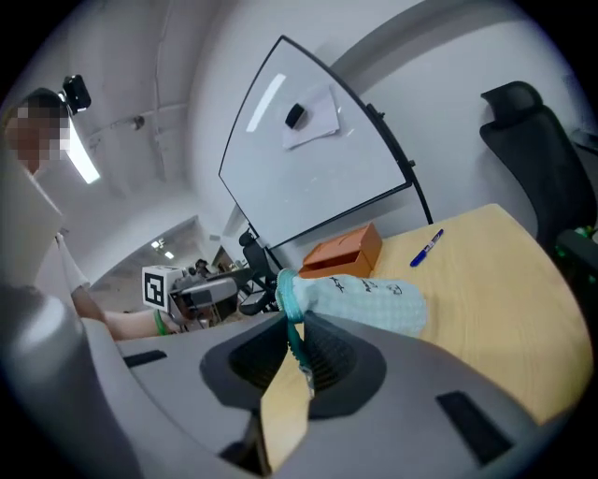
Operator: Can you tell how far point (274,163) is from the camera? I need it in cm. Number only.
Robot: 73.7
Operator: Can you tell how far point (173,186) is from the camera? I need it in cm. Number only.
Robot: 220.6
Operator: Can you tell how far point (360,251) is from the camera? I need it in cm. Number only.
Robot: 32.8
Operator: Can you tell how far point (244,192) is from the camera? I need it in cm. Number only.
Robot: 106.0
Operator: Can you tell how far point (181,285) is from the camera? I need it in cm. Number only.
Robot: 19.2
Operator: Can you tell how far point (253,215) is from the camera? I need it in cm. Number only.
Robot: 116.2
